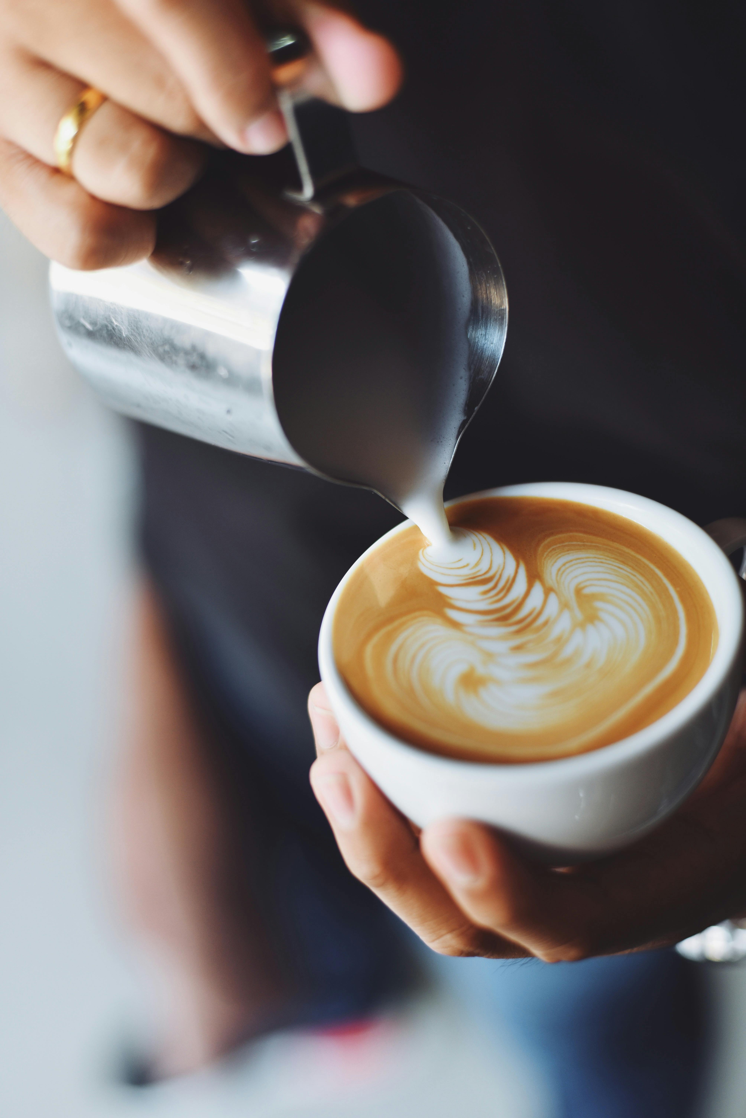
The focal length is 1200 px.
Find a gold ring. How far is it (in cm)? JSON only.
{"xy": [74, 126], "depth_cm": 27.6}
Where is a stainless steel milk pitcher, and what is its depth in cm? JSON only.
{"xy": [302, 314], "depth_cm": 31.5}
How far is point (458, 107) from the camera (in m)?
0.44
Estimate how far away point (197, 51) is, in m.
0.25
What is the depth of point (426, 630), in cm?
34.0
